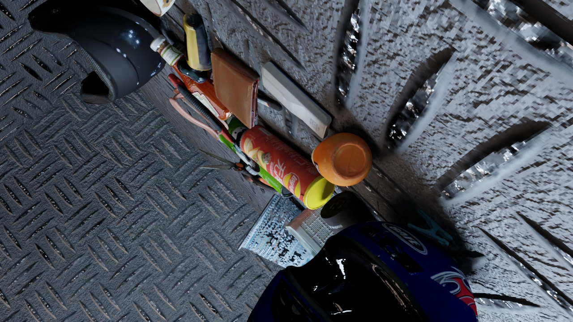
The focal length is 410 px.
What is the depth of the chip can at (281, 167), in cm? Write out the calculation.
Edge pixels: (245, 130), (327, 201)
Real size across the view ≈ 20.9 cm
Size in pixels = √((327 − 245)² + (201 − 130)²) = 108 px
Distance from the camera = focal length × real size / size in pixels = 410 × 20.9 / 108 = 79.3 cm
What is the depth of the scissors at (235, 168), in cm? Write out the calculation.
Edge pixels: (202, 166), (281, 193)
Real size across the view ≈ 19.5 cm
Size in pixels = √((281 − 202)² + (193 − 166)²) = 83 px
Distance from the camera = focal length × real size / size in pixels = 410 × 19.5 / 83 = 96.3 cm
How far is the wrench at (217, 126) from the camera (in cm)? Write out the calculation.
Edge pixels: (167, 76), (257, 168)
Real size across the view ≈ 26.9 cm
Size in pixels = √((257 − 167)² + (168 − 76)²) = 129 px
Distance from the camera = focal length × real size / size in pixels = 410 × 26.9 / 129 = 85.5 cm
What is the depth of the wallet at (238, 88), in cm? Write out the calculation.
Edge pixels: (216, 48), (249, 128)
Real size across the view ≈ 15.0 cm
Size in pixels = √((249 − 216)² + (128 − 48)²) = 87 px
Distance from the camera = focal length × real size / size in pixels = 410 × 15.0 / 87 = 70.7 cm
